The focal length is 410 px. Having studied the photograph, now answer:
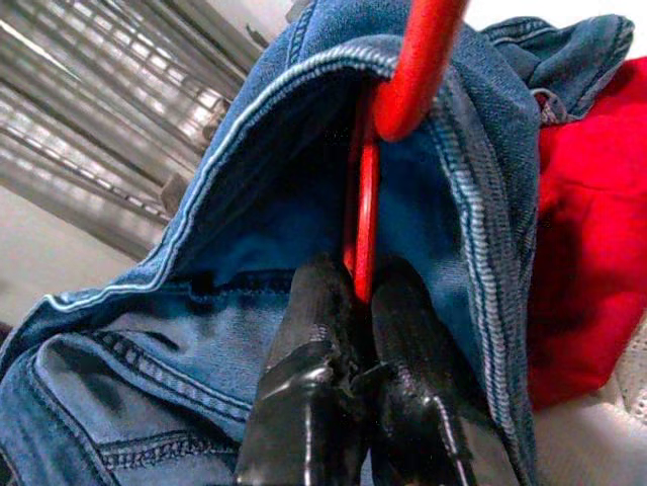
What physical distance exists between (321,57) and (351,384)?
5.1 cm

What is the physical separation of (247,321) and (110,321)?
0.214ft

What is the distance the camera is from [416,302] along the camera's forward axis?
0.07 metres

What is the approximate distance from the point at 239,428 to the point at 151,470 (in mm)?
40

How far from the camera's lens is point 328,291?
0.07 m

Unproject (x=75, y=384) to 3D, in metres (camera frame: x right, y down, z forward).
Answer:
(-0.103, 0.060, 0.168)

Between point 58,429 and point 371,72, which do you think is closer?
point 371,72

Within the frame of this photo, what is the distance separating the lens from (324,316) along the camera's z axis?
2.64 inches

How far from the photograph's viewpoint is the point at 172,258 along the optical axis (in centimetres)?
11.0

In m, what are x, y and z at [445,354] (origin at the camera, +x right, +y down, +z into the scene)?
(0.019, 0.018, 0.063)

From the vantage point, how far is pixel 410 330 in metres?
0.07

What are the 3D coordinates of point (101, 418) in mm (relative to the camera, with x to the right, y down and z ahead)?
(-90, 73, 164)

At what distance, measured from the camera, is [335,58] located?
2.54 inches

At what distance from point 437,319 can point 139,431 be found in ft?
0.48

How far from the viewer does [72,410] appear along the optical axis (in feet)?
0.54

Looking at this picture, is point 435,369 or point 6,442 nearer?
point 435,369

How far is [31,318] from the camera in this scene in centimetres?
17.6

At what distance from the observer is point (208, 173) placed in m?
0.09

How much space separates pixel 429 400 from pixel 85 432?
164 millimetres

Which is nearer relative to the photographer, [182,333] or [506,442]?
[506,442]
